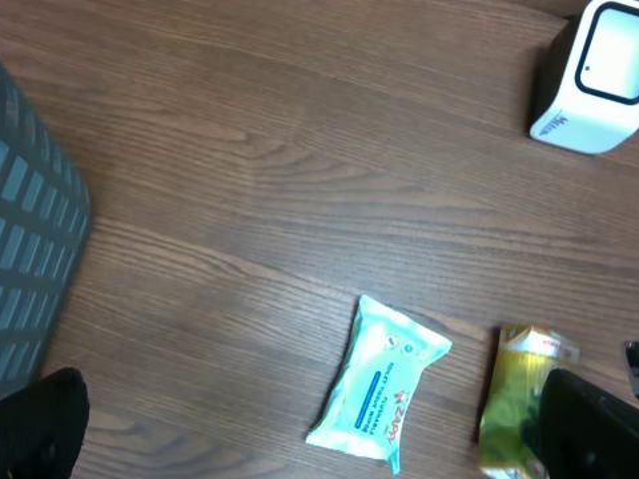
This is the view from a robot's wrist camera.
### If I'm looking through this camera, how far away is pixel <427, 230>? Answer in centimetres.
Looks like 42.9 centimetres.

### How far is pixel <495, 48> from me, looking through this camera? Answer in centimetres.
About 48.5 centimetres from the camera.

### Estimate how far from the lens pixel <312, 137> is. Answer in centimetres.
Close to 43.6 centimetres.

### Pixel <611, 89> is how far from the camera? Answer in centimetres.
41.2 centimetres, roughly.

### how far pixel <495, 48> from pixel <630, 156>
Answer in centimetres.
18.7 centimetres or so.

### From this vantage point, how far off is pixel <519, 276>? Answer in centimetres.
Somewhere near 43.0 centimetres.

### For this image, determine the depth of pixel <449, 153>. Answer in centimetres.
45.0 centimetres.

### Compute the depth of pixel <630, 156> in camera coordinates. Answer in centimetres.
Pixel <630, 156> sits about 47.5 centimetres away.

